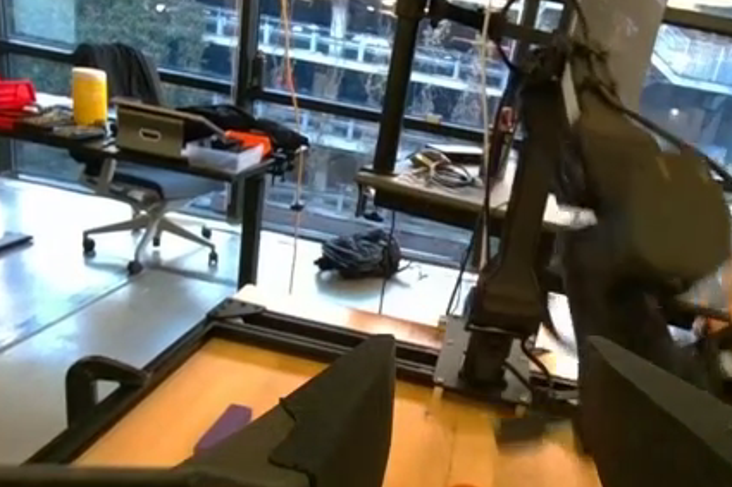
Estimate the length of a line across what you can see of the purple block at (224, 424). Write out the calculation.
Physical size ≈ 6.4 cm
Opposite edges: (195, 447), (247, 408)
Size in pixels = √((247 − 195)² + (447 − 408)²) = 65 px
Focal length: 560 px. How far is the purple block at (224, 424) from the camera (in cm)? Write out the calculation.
Depth = focal length × physical size ÷ size in pixels = 560 × 6.4 ÷ 65 = 55.1 cm
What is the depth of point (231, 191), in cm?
346.9
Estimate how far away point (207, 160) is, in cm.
189.8
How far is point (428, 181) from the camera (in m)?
1.195
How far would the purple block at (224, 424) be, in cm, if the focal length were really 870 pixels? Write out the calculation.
Depth = focal length × physical size ÷ size in pixels = 870 × 6.4 ÷ 65 = 85.7 cm
